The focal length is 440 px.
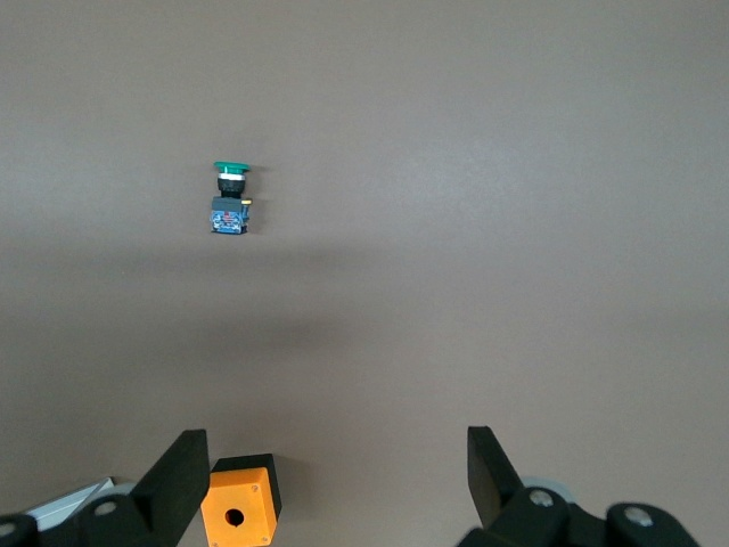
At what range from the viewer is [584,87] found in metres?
0.483

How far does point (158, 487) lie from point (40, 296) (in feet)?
1.773

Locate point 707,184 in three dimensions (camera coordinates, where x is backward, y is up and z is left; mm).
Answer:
(-495, 103, -386)

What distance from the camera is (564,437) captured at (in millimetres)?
542

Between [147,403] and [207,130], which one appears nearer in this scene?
[207,130]

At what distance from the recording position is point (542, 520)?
0.316 ft

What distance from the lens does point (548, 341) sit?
525 millimetres

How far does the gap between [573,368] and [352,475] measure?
0.304m

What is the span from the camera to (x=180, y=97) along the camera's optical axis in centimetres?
49.5

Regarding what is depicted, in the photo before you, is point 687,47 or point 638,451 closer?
point 687,47

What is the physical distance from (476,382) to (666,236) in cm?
27.7

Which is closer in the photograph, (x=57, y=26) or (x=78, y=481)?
(x=57, y=26)

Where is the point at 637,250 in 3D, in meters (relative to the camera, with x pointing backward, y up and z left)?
(-0.507, 0.029, -0.313)

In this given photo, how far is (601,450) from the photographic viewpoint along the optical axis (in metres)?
0.543

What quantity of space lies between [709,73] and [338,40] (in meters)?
0.406

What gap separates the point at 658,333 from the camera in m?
0.521

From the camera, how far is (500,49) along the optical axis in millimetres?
480

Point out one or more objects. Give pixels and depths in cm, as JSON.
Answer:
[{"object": "orange box", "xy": [239, 508], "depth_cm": 49.6}, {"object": "green-capped switch", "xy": [231, 201], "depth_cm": 48.2}]
